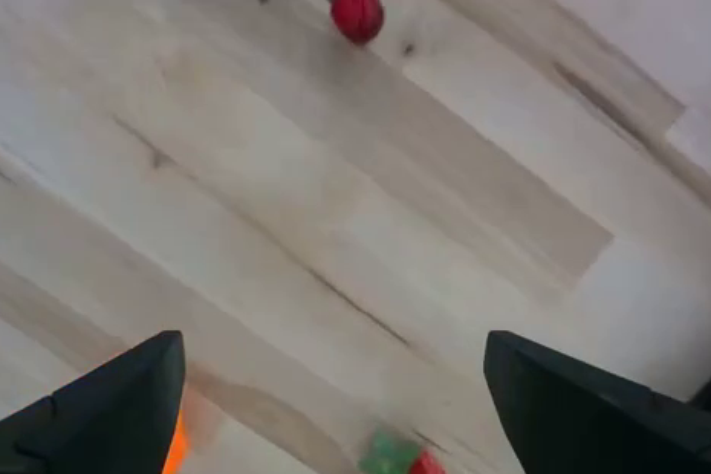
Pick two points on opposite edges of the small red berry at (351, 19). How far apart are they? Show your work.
Real size ≈ 2.1 cm
Edge pixels: (332, 19), (384, 19)
Apparent size = 384 − 332 = 52 px
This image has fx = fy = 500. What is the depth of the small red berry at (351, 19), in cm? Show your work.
Depth = focal length × real size / apparent size = 500 × 2.1 / 52 = 20.2 cm
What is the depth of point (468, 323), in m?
0.234
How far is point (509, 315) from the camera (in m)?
0.232
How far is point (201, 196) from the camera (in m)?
0.228
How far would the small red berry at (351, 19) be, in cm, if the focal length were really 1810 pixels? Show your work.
Depth = focal length × real size / apparent size = 1810 × 2.1 / 52 = 73.1 cm
